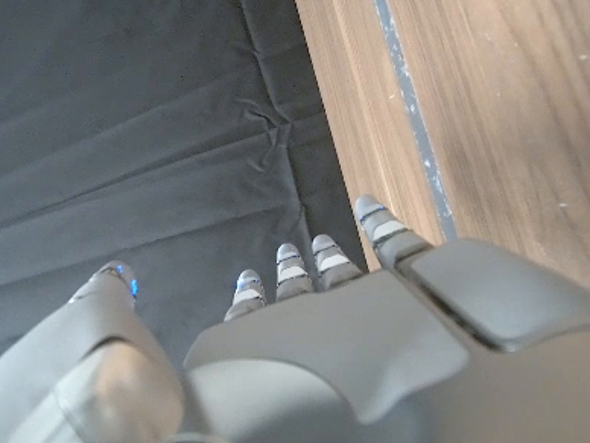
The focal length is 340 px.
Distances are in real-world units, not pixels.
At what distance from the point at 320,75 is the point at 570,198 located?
0.403m

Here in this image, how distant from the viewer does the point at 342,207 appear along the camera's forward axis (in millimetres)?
516

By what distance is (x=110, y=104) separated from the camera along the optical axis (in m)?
0.524

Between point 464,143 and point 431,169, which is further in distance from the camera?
point 431,169

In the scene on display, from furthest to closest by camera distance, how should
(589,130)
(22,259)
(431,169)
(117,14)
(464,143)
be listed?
(117,14)
(22,259)
(431,169)
(464,143)
(589,130)

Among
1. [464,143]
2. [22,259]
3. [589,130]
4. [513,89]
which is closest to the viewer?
[589,130]

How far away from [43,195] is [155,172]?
0.658ft

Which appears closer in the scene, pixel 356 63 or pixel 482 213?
pixel 482 213

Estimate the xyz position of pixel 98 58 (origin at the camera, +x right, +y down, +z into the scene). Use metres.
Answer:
(-0.342, -0.260, 0.533)

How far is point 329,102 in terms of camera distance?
496 mm

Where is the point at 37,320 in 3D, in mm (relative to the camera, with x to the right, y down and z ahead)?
(-413, 146, 484)

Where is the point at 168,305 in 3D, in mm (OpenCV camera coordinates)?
(-195, 117, 493)

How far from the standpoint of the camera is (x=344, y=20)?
347 mm

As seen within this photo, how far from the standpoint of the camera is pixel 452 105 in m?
0.214

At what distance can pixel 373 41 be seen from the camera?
0.295 meters

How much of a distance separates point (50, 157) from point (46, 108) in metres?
0.083

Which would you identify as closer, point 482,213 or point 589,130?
point 589,130

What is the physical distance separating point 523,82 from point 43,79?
675mm

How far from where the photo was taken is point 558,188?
160mm

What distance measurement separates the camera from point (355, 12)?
317 mm

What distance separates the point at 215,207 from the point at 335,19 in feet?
0.923

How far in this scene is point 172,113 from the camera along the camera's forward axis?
524 millimetres

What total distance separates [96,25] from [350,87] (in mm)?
472
